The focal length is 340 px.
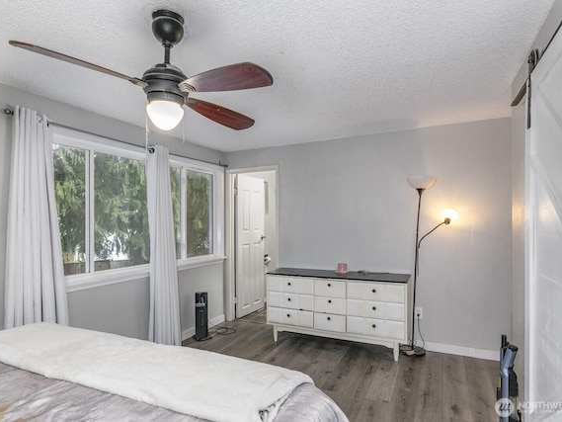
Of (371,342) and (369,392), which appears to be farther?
(371,342)

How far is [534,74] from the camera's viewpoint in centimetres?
184

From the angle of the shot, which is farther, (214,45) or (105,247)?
(105,247)

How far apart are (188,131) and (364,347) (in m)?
3.02

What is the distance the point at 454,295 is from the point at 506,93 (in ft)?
6.43

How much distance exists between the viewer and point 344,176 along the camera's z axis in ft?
13.3

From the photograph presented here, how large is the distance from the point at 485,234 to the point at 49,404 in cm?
365

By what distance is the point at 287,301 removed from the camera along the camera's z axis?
3.81 m

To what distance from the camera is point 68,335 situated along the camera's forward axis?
184 centimetres

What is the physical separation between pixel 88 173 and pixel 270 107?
1.76m

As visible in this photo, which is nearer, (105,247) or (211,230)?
(105,247)

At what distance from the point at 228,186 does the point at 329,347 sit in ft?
8.00

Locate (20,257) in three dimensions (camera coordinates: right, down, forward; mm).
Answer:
(-1843, 328, 2346)

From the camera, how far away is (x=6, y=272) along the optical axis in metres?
2.31

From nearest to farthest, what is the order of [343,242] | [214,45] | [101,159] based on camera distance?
[214,45], [101,159], [343,242]

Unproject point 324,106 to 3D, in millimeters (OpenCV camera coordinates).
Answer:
(378, -916, 2984)

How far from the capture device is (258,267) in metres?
5.25

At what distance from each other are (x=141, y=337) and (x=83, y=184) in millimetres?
1609

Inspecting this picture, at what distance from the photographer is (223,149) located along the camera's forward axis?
4.61 meters

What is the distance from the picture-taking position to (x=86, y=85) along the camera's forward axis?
2441 millimetres

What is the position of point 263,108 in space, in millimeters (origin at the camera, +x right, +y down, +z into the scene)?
(-158, -907, 2994)

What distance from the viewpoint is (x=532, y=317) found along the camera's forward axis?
189 cm

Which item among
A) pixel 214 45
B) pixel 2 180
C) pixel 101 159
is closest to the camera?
pixel 214 45
